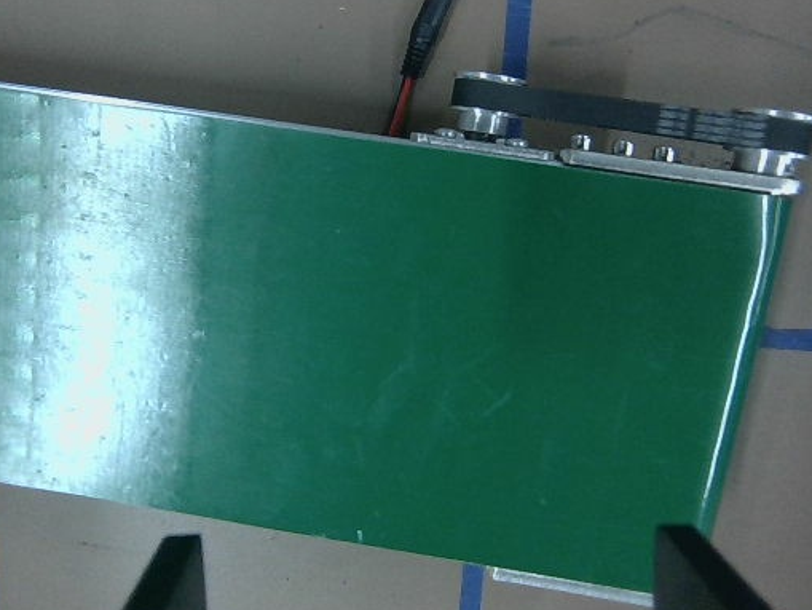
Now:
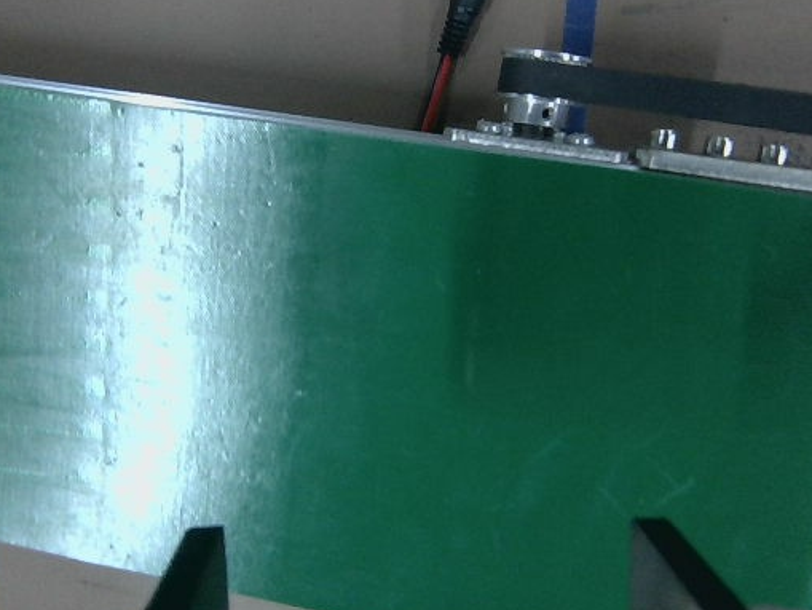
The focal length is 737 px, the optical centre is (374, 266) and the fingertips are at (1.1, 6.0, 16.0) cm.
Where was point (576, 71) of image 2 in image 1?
[513, 89]
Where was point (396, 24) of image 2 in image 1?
[365, 51]
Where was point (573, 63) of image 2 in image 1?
[511, 83]
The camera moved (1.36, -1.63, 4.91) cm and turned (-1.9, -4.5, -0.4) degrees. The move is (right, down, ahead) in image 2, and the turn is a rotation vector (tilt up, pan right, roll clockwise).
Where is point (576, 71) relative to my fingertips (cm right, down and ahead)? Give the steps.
Match in image 1: (513, 89)
Lens distortion: small, but the shift is too small to rely on once the turn is undone
Estimated depth ≈ 20.9 cm
Right of the camera = (x - centre x) * depth / focal length = (576 - 374) * 20.9 / 737 = 5.7 cm
Down from the camera = (y - centre y) * depth / focal length = (71 - 266) * 20.9 / 737 = -5.5 cm
From the fingertips = (right, down, depth) - fingertips = (5.7, -5.5, 20.9) - (1.1, 6.0, 16.0) = (4.6, -11.5, 4.9) cm
Between the fingers? no
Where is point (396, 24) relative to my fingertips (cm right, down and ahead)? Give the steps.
Match in image 1: (365, 51)
Lens distortion: small
Without the rotation = (365, 51) rotated by (1.9, 4.5, 0.4) degrees = (425, 24)
Disparity in x = 425 - 396 = 29 px
Pixels from centre = 425 - 374 = 51 px
Depth = (focal length * move right - pixels from centre * move ahead) / disparity = (737 * 1.36 - 51 * 4.91) / 29 = (1002.32 - 250.41) / 29 = 751.91 / 29 = 25.9 cm
Right of the camera = (x - centre x) * depth / focal length = (396 - 374) * 25.9 / 737 = 0.8 cm
Down from the camera = (y - centre y) * depth / focal length = (24 - 266) * 25.9 / 737 = -8.5 cm
From the fingertips = (right, down, depth) - fingertips = (0.8, -8.5, 25.9) - (1.1, 6.0, 16.0) = (-0.3, -14.5, 9.9) cm
Between the fingers? no
